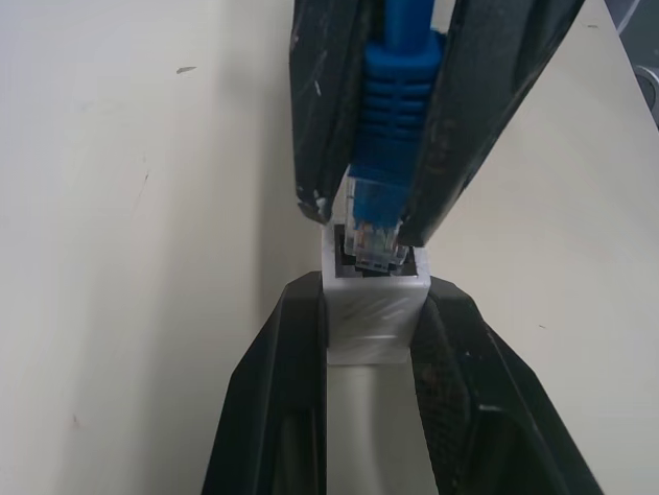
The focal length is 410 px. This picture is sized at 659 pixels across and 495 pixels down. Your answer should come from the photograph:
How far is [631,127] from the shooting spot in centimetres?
15.4

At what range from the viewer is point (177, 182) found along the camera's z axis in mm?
137

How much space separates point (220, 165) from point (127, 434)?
86mm

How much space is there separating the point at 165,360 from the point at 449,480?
2.99 inches

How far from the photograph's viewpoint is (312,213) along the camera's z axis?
0.068 m

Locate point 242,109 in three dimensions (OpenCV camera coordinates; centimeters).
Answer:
(-3.3, -5.2, 15.4)

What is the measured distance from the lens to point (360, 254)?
79mm

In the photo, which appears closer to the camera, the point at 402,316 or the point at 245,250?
the point at 402,316

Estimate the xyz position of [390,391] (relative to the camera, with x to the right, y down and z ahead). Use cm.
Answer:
(1.5, 3.5, 9.9)

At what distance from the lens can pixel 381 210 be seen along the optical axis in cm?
7.1

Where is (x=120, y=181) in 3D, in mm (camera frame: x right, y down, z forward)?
(-70, -22, 137)

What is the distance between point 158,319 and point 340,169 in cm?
7.6

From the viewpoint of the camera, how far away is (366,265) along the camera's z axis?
8.0 cm

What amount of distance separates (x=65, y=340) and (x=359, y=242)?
0.089 m

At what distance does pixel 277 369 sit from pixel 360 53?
0.160 ft

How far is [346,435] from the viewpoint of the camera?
9.6cm

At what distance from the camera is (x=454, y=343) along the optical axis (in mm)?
68

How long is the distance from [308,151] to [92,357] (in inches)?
3.45

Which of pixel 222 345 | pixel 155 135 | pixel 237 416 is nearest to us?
pixel 237 416

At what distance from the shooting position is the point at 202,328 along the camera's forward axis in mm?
112

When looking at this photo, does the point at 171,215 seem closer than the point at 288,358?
No

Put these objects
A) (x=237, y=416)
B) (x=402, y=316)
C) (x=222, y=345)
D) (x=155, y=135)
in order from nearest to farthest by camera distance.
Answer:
(x=237, y=416) → (x=402, y=316) → (x=222, y=345) → (x=155, y=135)

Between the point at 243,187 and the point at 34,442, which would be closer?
the point at 34,442
